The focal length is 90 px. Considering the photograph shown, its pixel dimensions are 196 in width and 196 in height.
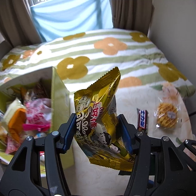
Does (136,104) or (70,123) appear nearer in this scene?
(70,123)

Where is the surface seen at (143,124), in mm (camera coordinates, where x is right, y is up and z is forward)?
(126, -75, 229)

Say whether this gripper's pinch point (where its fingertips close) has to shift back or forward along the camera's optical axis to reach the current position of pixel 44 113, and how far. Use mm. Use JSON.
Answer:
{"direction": "forward", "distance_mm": 55}

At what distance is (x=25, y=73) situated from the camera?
21.2 centimetres

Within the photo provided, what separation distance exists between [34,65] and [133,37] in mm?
1031

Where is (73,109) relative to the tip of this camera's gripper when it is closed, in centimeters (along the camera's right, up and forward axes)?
(-7.6, -0.8, 15.3)

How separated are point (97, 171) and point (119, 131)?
190 mm

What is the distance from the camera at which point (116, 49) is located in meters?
0.693

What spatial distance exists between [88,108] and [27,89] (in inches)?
10.53

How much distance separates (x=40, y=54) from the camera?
742mm

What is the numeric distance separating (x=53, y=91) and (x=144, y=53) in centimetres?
77.0

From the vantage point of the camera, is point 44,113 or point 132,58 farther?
point 132,58

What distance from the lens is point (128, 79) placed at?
0.495m

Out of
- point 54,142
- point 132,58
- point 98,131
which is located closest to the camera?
point 54,142

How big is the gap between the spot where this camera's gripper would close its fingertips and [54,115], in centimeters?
8.2

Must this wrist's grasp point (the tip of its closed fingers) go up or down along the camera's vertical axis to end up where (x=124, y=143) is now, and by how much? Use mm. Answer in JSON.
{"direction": "down", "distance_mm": 19}

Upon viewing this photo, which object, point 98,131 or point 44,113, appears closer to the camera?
point 98,131

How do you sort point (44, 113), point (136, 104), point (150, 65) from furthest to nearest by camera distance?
point (150, 65) → point (136, 104) → point (44, 113)

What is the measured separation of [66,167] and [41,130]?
0.100 m

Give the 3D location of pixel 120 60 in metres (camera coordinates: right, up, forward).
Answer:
(0.173, 0.275, 0.636)

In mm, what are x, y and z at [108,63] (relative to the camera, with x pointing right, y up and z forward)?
(78, 241, 625)

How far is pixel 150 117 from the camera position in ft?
0.822

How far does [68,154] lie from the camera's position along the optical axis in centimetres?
18.6

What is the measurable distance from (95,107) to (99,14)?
1366mm

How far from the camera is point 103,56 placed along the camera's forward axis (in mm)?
663

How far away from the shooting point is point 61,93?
0.721ft

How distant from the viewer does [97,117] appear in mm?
90
